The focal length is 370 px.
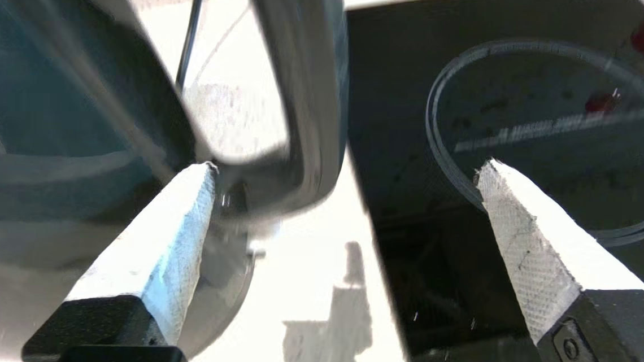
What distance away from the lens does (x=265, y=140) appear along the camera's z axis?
30.5 centimetres

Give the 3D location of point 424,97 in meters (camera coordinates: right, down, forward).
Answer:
(0.088, -0.071, 0.320)

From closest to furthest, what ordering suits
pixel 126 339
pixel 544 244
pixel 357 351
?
pixel 126 339 < pixel 544 244 < pixel 357 351

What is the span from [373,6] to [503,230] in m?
0.328

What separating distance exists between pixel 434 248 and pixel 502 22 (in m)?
0.256

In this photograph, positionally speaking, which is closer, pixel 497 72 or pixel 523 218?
pixel 523 218

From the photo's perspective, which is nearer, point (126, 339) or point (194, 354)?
point (126, 339)

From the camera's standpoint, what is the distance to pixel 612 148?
0.288 metres

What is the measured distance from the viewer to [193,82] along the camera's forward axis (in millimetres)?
343

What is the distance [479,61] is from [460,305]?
0.739 feet

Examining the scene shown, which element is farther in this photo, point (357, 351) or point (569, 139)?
point (569, 139)

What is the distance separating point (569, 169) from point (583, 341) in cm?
24.2

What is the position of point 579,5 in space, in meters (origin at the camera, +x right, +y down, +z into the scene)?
(0.261, -0.177, 0.379)

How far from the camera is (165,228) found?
0.094 metres

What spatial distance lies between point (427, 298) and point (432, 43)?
242 mm

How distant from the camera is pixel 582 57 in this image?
0.340 metres

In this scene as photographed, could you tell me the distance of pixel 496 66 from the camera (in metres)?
0.337

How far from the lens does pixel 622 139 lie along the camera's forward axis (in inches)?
11.47

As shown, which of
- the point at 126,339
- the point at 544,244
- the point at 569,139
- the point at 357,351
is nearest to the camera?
the point at 126,339

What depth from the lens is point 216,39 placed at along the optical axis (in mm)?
365

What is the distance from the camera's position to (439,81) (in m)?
0.330

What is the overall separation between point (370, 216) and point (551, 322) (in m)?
0.175

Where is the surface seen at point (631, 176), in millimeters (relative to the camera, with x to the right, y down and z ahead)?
(229, -3, 274)
